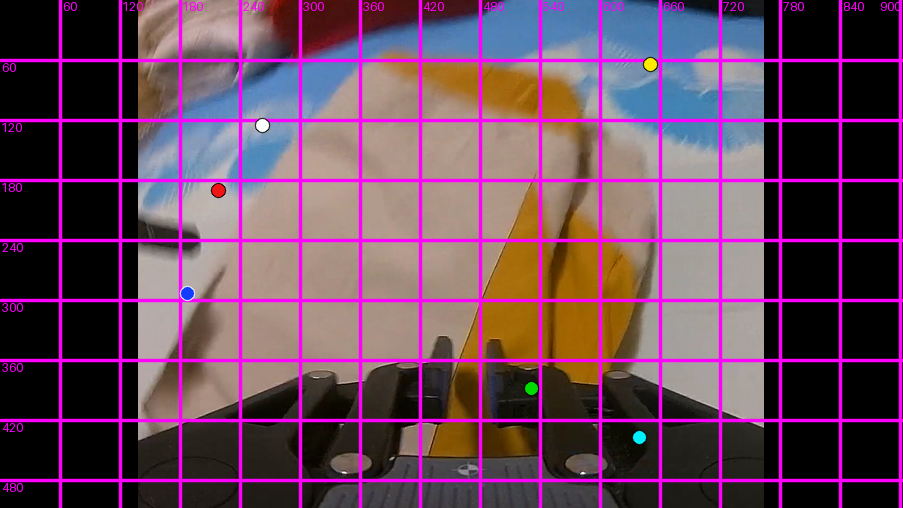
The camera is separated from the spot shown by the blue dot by 36.1 centimeters.
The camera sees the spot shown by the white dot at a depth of 67.4 centimeters.
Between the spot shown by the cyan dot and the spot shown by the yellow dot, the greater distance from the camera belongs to the spot shown by the yellow dot.
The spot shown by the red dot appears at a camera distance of 54.4 centimeters.
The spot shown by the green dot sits 9.3 centimeters from the camera.
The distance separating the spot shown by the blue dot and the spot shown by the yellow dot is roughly 65.3 centimeters.
